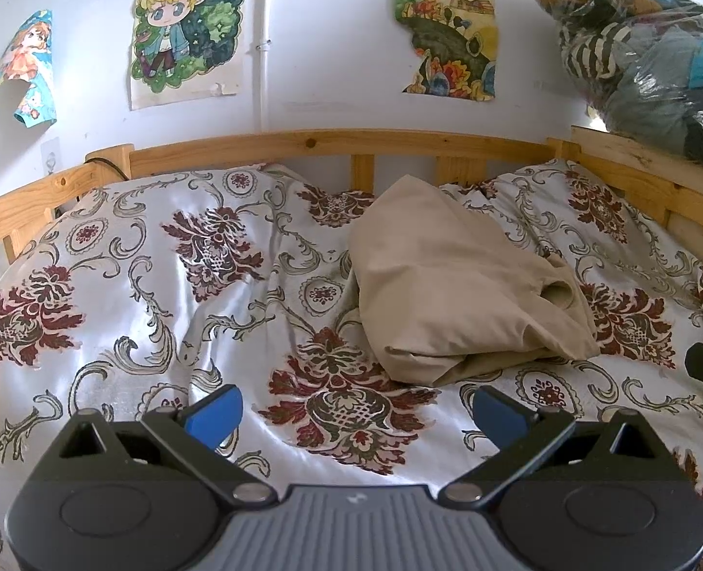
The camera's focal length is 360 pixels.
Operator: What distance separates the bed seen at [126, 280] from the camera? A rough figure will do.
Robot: around 37 centimeters
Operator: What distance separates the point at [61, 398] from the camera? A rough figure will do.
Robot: around 21 centimeters
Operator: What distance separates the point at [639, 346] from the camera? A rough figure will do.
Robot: around 35 centimeters
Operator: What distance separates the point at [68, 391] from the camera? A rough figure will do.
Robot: around 22 centimeters
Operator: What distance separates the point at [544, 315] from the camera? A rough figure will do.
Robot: around 35 centimeters
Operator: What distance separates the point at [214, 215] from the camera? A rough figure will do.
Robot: around 53 centimeters
